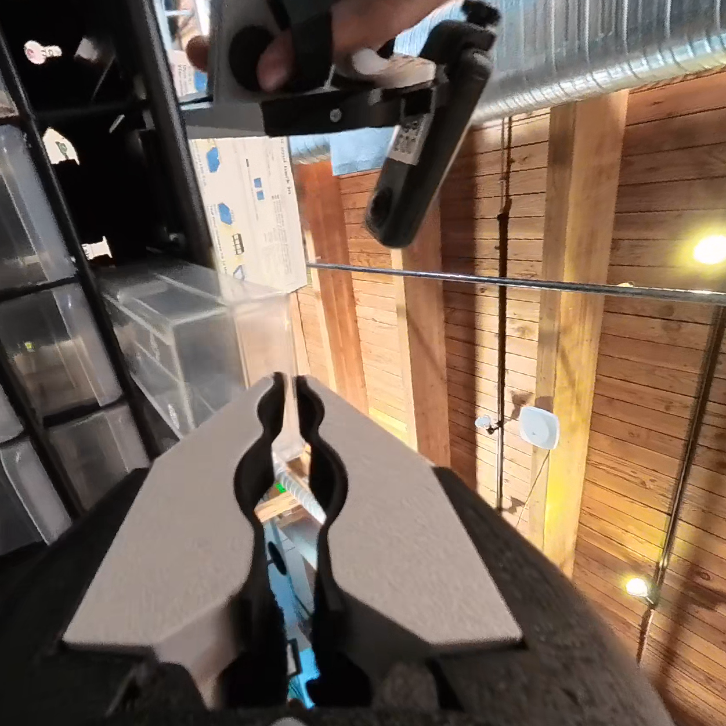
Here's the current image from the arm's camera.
- Distance of the thin rod at pixel (523, 285) relative to the surface at (614, 152)?
A. 0.75 meters
B. 0.34 meters
- A.
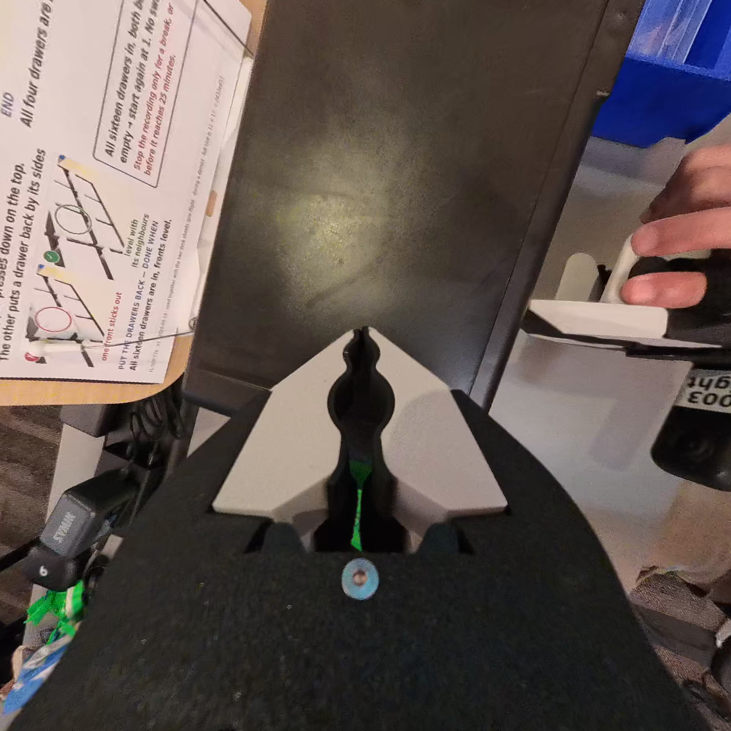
- Distance of the surface at (426, 159) relative to the blue bin at pixel (680, 79)?
A. 0.50 meters
B. 0.26 meters
- B.
